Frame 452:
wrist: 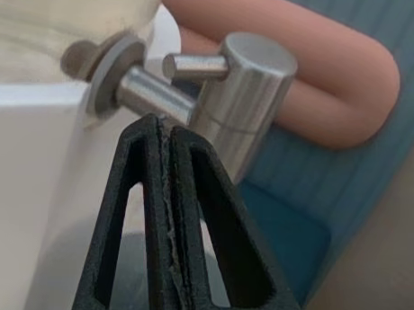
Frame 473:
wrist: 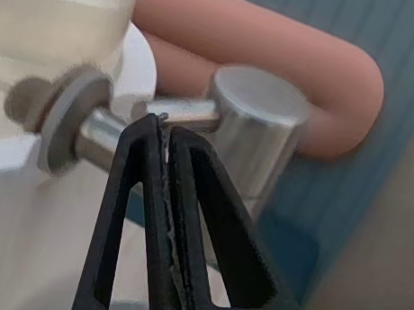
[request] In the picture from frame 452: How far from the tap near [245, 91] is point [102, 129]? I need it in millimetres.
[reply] Just about 65 mm.
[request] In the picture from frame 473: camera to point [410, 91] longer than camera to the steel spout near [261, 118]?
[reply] Yes.
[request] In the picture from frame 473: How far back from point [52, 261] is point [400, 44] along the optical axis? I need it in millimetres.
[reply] Close to 867 mm.
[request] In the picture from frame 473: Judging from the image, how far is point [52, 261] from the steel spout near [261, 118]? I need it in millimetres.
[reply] Looks like 106 mm.
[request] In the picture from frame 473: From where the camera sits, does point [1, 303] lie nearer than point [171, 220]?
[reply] No.
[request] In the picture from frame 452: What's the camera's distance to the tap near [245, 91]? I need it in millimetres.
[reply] 205 mm or so.
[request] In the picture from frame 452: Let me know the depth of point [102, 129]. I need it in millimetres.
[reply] Around 237 mm.
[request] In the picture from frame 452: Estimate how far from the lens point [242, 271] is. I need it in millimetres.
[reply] 99 mm.
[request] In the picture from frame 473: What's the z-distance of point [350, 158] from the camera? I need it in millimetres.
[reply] Its depth is about 1177 mm.
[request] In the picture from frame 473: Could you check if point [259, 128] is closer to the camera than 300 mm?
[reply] Yes.
